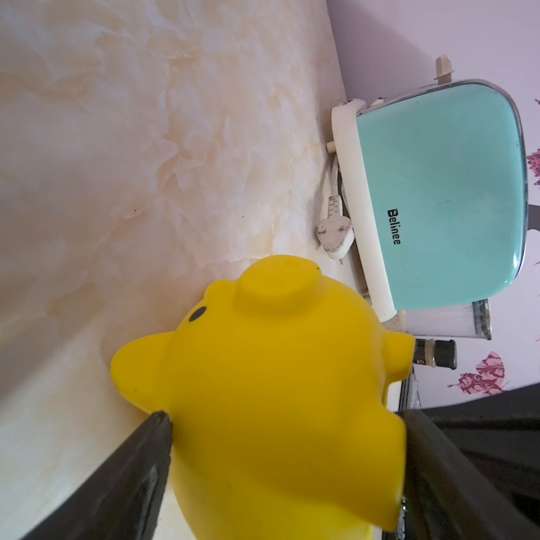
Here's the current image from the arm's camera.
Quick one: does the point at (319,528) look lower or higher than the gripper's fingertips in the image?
Lower.
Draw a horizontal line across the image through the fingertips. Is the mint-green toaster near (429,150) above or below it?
Above.
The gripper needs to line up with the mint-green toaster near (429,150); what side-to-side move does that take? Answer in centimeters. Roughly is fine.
Right: 17 centimeters.
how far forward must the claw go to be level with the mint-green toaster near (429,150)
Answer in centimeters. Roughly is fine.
Roughly 29 centimeters.
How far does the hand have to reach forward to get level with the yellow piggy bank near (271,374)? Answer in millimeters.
Roughly 7 millimeters.
